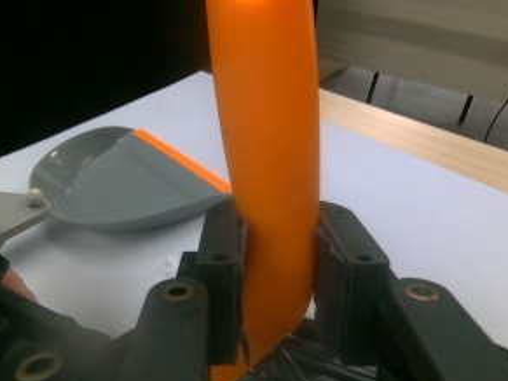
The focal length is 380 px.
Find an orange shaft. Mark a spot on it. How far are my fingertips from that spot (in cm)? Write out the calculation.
Where the fingertips would meet: at (271, 238), depth: about 11.2 cm
Orange shaft: at (262, 30), depth: about 8.1 cm
Forward = object depth - fingertip depth = 8.1 - 11.2 = -3.1 cm
Right of the fingertips: about -0.4 cm
Down from the fingertips: about -4.7 cm
Total distance = sqrt(forward^2 + right^2 + down^2) = sqrt((-3.1)^2 + (-0.4)^2 + (-4.7)^2) = 5.6 cm
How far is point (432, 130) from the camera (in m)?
0.453
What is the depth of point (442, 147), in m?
0.425
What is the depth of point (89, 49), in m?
0.679
